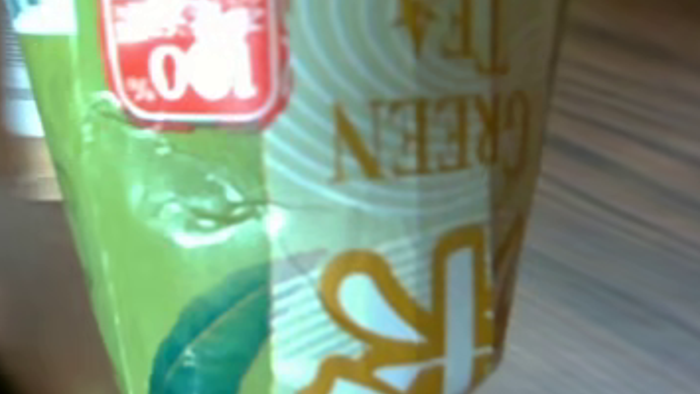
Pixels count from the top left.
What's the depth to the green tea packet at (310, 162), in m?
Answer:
0.060
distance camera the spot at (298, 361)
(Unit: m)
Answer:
0.063
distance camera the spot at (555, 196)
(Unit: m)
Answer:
0.189
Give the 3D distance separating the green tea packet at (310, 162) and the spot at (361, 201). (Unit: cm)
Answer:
0.6
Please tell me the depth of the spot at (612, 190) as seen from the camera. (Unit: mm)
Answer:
180
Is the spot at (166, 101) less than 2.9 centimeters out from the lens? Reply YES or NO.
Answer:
NO.
